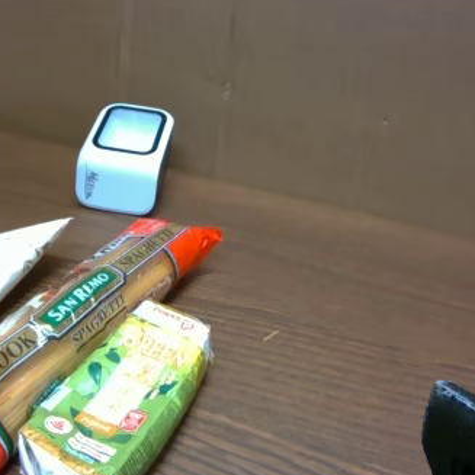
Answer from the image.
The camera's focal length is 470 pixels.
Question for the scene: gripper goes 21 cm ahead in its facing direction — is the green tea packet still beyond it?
No.
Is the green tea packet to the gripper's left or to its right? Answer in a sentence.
Relative to the end effector, the green tea packet falls on the left.
